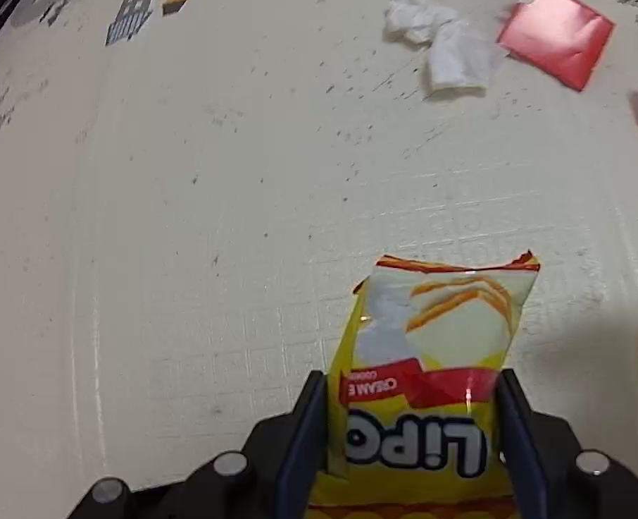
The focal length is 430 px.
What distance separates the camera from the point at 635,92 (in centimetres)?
30.5

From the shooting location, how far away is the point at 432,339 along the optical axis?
10.0 cm

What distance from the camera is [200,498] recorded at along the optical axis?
2.66 inches

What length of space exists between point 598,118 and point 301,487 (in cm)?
36.5

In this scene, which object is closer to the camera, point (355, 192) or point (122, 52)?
point (355, 192)

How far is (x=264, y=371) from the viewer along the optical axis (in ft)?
0.870

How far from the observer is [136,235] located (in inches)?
12.25

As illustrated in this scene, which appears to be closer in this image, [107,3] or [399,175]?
[399,175]

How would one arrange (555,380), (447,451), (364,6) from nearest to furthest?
(447,451) < (555,380) < (364,6)

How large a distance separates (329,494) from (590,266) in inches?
9.84

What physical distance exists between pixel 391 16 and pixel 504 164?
0.539ft

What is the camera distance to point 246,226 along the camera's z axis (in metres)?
0.301

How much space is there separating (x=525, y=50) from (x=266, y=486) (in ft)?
1.239

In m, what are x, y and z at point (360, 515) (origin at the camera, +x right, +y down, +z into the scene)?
(0.008, 0.068, 0.100)

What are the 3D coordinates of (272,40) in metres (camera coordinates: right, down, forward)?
(-0.052, -0.201, 0.364)

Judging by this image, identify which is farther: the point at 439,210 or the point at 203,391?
the point at 439,210

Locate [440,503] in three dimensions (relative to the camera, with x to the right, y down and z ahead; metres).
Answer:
(0.028, 0.062, 0.093)

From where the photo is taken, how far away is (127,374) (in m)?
0.275

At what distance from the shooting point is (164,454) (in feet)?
0.833

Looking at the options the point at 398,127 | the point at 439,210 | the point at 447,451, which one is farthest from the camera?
the point at 398,127

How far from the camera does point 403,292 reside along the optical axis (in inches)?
4.30

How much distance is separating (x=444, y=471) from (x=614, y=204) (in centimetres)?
28.1
